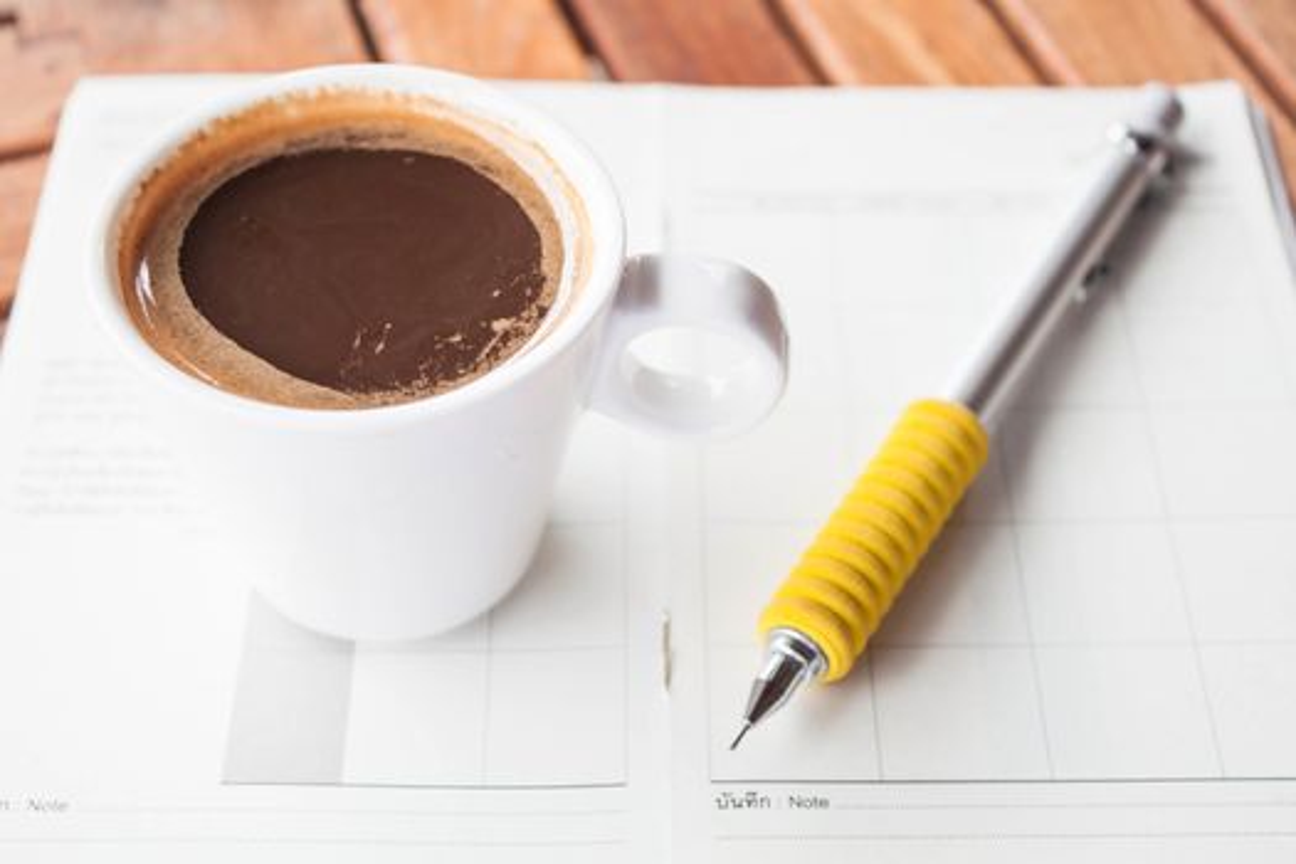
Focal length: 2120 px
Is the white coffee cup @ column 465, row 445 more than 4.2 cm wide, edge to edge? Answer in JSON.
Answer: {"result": true}
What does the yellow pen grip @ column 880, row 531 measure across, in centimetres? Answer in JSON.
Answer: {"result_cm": 1.3}
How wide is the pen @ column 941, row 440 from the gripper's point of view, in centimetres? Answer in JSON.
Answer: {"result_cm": 1.3}
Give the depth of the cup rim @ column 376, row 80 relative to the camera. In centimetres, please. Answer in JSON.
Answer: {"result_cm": 27.7}
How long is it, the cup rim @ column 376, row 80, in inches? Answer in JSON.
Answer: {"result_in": 2.6}
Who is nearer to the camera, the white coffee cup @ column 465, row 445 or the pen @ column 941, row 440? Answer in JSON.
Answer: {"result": "white coffee cup"}
